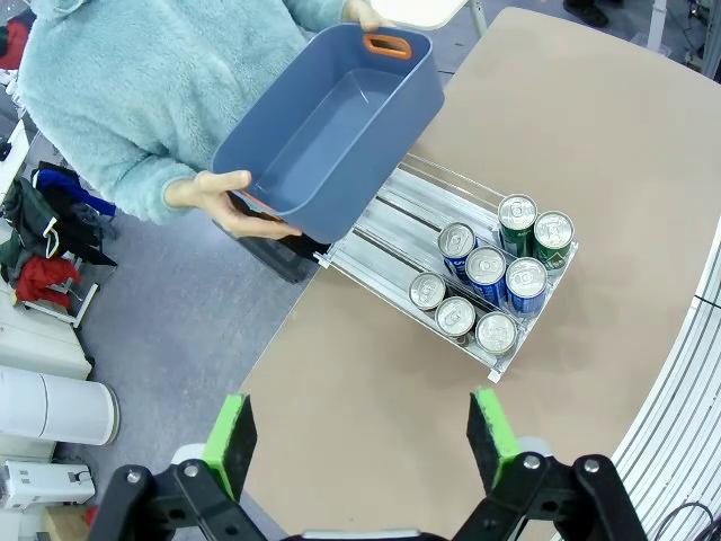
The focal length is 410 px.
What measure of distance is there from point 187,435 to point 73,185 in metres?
1.669

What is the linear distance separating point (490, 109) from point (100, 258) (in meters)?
2.465

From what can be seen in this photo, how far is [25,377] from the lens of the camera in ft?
4.897

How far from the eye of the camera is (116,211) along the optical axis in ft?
8.506

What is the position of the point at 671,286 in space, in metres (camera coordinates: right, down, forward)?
(0.486, 0.020, 0.506)

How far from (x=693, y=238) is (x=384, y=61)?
0.569 meters

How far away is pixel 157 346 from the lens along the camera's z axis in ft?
6.650

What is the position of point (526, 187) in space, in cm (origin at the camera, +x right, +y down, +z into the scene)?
(28.0, -14.7, 64.1)

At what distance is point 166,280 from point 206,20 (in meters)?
1.932

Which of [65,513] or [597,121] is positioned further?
[65,513]

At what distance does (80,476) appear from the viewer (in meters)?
1.868

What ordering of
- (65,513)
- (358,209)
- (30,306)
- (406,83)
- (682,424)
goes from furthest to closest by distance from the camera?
(30,306)
(65,513)
(682,424)
(358,209)
(406,83)

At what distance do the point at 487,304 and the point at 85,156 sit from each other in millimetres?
666

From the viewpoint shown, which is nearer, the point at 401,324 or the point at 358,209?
the point at 358,209

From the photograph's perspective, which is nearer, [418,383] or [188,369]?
[418,383]

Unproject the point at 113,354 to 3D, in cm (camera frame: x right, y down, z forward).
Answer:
(-153.4, 49.5, 214.9)

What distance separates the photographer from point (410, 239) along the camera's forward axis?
0.694 meters

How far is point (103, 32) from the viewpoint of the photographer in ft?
1.341

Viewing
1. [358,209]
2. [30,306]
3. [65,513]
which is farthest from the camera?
[30,306]

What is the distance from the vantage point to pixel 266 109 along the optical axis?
524 millimetres

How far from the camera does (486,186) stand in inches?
26.36

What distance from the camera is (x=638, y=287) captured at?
52.9 centimetres

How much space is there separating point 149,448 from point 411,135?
2134 mm
